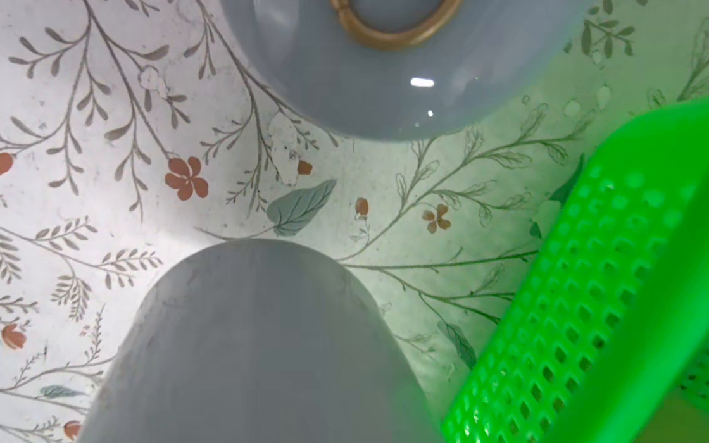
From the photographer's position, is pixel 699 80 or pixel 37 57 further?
pixel 699 80

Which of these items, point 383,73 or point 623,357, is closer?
point 383,73

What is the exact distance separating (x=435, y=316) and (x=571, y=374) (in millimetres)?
67

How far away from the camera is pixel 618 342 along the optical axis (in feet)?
0.346

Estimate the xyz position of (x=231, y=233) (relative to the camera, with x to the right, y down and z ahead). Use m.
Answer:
(-0.055, 0.005, 0.179)

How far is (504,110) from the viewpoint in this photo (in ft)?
0.601

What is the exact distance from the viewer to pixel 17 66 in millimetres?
149

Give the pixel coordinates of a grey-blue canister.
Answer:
(259, 421)

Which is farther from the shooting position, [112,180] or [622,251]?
[112,180]

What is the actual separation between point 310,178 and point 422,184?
0.047 metres

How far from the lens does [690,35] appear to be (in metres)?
0.188

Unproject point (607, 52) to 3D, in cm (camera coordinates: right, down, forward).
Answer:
(9.2, -5.9, 18.4)

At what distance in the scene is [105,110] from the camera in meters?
0.158

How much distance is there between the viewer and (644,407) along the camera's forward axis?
0.104 metres

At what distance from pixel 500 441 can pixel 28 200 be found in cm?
21.0

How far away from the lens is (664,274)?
10.2cm

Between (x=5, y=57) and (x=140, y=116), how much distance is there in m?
0.056

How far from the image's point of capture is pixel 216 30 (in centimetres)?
15.8
